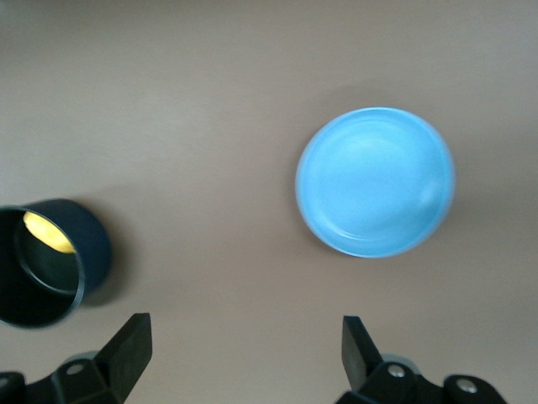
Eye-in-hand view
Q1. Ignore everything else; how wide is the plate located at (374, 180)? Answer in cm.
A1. Roughly 20.3 centimeters.

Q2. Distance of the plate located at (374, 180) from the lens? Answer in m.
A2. Roughly 0.445 meters.

